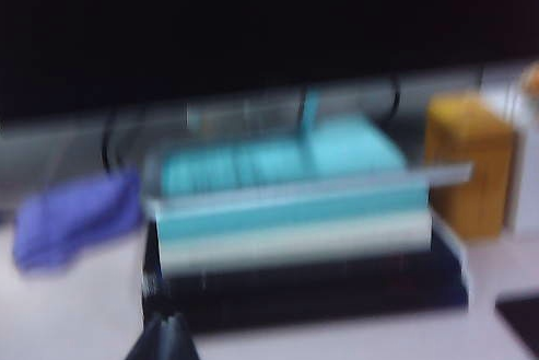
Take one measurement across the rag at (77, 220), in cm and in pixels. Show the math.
True size: about 9.0 cm
Edge pixels: (63, 185), (89, 249)
Size in the image = sqrt((89 - 63)^2 + (249 - 185)^2) = 69 px
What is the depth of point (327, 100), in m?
0.67
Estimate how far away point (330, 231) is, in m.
0.46
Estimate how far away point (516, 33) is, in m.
0.47
